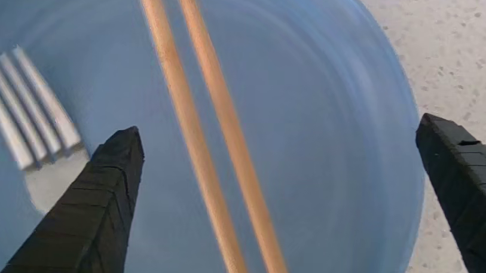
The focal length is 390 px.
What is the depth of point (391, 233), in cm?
16.1
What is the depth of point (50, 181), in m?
0.162
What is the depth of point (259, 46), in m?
0.174
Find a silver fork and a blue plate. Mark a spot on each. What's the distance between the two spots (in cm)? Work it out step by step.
Silver fork: at (51, 156), depth ≈ 16.1 cm
Blue plate: at (311, 67), depth ≈ 17.4 cm
Offset in the image plane ≈ 11.8 cm
Depth offset = 17.4 - 16.1 = 1.3 cm
Straight-line distance = √(offset in the image plane² + depth offset²) = √(11.8² + 1.3²) = 11.9 cm
